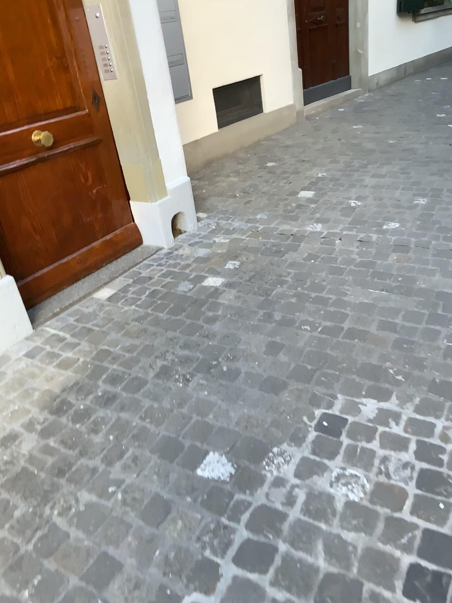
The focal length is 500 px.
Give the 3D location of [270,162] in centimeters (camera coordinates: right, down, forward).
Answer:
(41, -117, 443)

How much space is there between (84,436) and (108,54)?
200 centimetres

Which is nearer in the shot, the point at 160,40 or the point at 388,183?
the point at 160,40

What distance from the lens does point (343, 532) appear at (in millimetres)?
1352

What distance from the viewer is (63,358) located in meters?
2.26

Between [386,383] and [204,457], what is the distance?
72 centimetres

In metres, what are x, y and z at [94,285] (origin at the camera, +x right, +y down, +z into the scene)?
(-0.74, -0.06, 2.85)

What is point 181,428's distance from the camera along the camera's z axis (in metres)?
1.78

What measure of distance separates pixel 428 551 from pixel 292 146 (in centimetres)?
408

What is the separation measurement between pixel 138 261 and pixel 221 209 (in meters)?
0.88

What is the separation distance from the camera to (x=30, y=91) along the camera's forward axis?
8.14ft

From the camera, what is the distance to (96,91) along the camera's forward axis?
2783 millimetres

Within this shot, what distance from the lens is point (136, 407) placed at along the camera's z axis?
6.28ft

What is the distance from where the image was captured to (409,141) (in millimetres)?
4586

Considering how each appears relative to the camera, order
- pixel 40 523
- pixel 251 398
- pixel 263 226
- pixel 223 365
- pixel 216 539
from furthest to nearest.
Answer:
pixel 263 226 > pixel 223 365 > pixel 251 398 > pixel 40 523 > pixel 216 539

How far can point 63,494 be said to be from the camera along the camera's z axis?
159cm

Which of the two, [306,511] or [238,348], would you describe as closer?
[306,511]

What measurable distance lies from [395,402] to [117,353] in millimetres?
1189

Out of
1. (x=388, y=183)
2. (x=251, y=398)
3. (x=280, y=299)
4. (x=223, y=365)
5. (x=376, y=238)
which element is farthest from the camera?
(x=388, y=183)

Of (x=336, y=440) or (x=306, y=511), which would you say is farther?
(x=336, y=440)

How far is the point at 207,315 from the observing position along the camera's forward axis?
7.95 feet

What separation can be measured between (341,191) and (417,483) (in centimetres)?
260

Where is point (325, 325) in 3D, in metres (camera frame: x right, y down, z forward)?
(0.45, 0.13, 2.23)
